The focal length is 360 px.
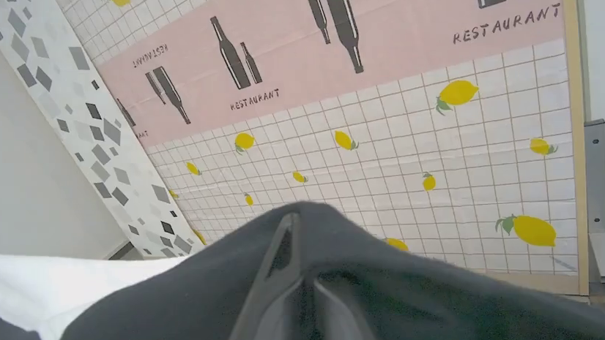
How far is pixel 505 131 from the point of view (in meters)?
0.736

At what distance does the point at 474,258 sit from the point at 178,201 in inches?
41.19

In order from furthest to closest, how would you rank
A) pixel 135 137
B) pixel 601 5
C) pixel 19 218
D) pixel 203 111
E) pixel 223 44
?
pixel 19 218 > pixel 135 137 > pixel 203 111 > pixel 223 44 > pixel 601 5

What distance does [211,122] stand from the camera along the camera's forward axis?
1.098 meters

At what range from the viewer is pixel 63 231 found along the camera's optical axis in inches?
73.37

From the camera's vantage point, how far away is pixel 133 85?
117.2cm

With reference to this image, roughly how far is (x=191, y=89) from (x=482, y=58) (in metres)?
0.763

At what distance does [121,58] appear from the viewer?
113.4 centimetres

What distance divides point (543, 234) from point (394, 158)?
1.206 feet

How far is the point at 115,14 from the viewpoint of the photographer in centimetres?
105.4

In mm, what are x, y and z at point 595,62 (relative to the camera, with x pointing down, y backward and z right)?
(-225, -764, 613)

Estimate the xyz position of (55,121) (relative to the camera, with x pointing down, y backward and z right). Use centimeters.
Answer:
(-20.5, -150.5, -104.8)

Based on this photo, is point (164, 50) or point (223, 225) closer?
point (164, 50)

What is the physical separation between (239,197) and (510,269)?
0.815 metres

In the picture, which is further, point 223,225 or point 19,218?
point 19,218

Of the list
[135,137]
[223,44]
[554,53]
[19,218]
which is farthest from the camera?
[19,218]

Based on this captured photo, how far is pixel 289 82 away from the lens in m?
0.912

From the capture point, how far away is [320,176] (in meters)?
1.017

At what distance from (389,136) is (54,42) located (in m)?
1.193

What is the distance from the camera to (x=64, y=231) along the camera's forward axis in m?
1.864

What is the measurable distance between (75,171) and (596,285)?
2.214 metres

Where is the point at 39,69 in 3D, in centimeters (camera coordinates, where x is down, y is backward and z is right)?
(-38.9, -136.4, -100.7)

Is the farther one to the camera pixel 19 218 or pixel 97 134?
pixel 19 218
